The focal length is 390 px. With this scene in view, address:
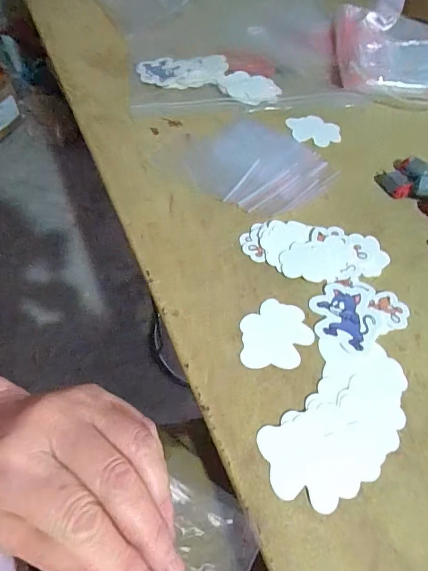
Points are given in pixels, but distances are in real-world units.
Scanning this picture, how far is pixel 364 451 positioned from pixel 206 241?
0.685ft

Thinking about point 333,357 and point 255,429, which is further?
point 333,357

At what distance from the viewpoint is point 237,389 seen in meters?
0.279

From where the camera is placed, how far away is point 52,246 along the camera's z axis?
1337mm

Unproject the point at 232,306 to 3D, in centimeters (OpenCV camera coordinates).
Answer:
(1.5, 1.7, 31.5)

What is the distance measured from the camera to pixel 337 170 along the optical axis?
41.2 cm

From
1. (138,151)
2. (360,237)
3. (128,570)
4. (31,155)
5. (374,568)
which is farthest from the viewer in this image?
(31,155)

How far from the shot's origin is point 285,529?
0.757ft

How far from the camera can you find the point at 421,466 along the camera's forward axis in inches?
9.98

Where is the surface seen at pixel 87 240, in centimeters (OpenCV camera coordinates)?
(-44.1, -15.7, 135.4)

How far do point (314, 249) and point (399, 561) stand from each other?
225mm

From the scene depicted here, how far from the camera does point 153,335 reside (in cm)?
115.9

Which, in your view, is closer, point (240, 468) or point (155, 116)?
point (240, 468)

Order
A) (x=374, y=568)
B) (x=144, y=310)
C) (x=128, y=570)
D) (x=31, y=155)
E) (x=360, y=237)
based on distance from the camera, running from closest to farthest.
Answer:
(x=128, y=570) → (x=374, y=568) → (x=360, y=237) → (x=144, y=310) → (x=31, y=155)

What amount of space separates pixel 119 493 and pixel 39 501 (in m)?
0.033

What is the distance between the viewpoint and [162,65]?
0.495 metres

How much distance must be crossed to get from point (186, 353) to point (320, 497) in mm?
129

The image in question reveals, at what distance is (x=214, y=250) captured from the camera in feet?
1.146

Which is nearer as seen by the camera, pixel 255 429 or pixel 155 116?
pixel 255 429

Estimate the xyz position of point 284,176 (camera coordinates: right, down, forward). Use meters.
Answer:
(0.073, -0.112, 0.397)

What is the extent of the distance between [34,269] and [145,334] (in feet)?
1.492

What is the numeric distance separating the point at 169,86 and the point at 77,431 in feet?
1.427

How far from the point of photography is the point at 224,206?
37.9 centimetres
